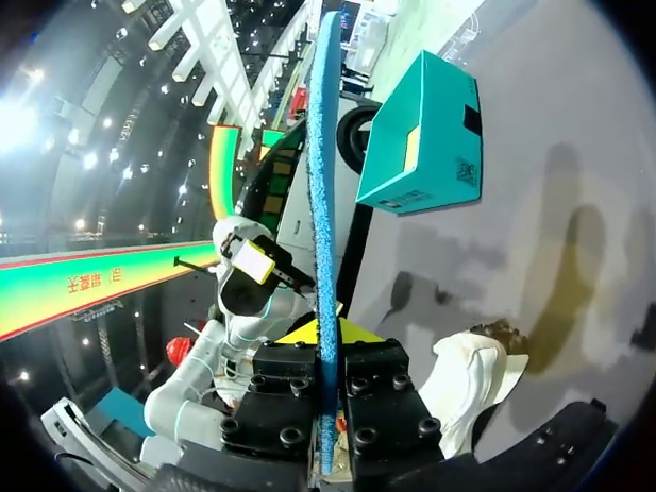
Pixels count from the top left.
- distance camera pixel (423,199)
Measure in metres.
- Approximately 0.428m.
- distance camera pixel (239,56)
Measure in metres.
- Approximately 5.065m.
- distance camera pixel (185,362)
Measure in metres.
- Approximately 0.459m.
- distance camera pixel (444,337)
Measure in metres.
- Approximately 0.336m.
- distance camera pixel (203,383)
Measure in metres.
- Approximately 0.443m.
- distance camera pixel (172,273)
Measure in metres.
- Approximately 5.845m.
